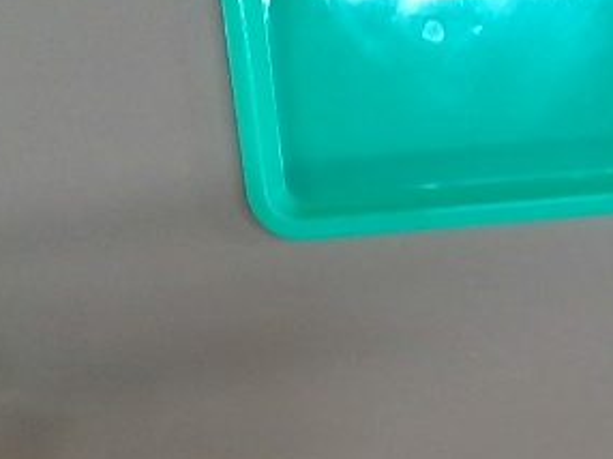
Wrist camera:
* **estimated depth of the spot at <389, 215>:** 58 centimetres
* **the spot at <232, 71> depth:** 57 centimetres
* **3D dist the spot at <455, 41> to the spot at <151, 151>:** 22 centimetres
